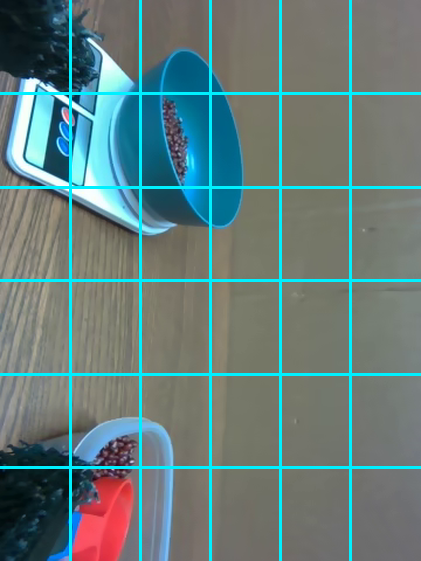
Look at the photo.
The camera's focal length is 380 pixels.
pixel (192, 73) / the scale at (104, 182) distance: 14.7 centimeters.
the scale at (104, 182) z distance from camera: 34.5 centimeters.
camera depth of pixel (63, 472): 8.9 centimeters.
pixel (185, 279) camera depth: 51.6 centimeters.
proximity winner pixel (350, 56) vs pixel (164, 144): Pixel (164, 144).
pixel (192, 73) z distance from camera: 37.8 centimeters.
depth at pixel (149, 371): 43.0 centimeters.
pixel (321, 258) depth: 60.9 centimeters.
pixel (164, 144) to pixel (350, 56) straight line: 57.0 centimeters.
